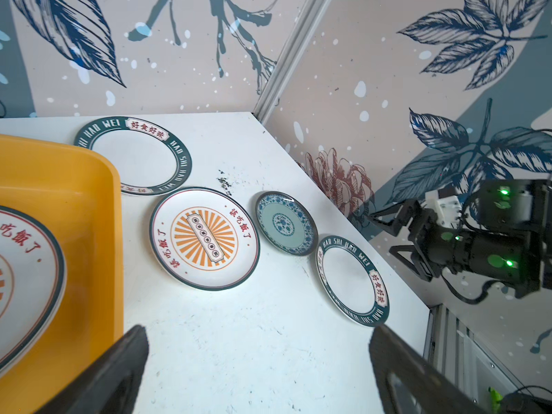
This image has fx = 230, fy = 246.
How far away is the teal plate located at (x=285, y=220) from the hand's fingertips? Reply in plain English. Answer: Around 41.3 cm, I'd say.
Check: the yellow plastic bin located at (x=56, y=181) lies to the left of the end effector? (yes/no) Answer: yes
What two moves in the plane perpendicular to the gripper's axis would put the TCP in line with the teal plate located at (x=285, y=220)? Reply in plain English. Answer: To center the teal plate located at (x=285, y=220) on the tool axis, the gripper moves 6.5 cm right and 17.1 cm down.
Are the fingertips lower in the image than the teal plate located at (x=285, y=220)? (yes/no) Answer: Yes.
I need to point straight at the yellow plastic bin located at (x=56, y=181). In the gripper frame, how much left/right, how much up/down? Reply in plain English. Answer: It's 25.8 cm left and 2.6 cm down in the gripper's frame.
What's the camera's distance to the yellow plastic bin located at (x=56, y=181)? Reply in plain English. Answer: 30.1 cm.
